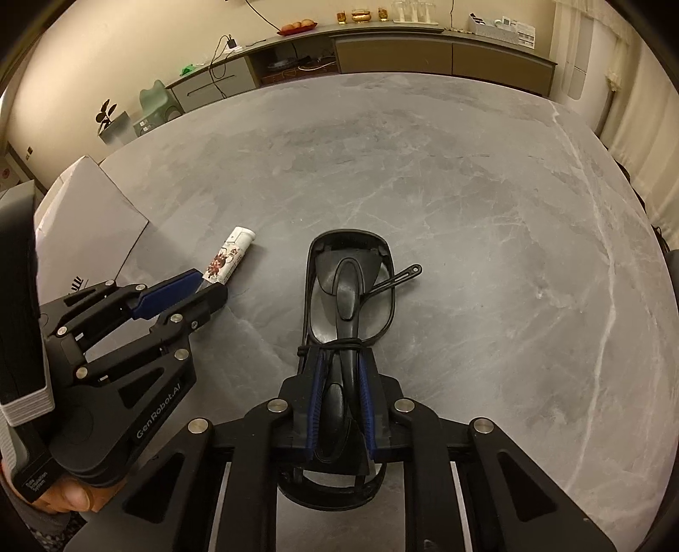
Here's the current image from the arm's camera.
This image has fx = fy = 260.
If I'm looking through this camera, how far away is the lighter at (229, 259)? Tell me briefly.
About 16.7 centimeters from the camera.
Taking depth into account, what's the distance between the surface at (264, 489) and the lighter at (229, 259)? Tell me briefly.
The distance is about 15.1 centimeters.
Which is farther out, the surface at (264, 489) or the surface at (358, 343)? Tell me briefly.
I'd go with the surface at (358, 343).
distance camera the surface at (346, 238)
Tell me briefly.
Around 15.2 centimeters.
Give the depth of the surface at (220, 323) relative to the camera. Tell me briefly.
16.5 centimeters.
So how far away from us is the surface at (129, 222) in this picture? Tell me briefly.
Close to 21.7 centimeters.
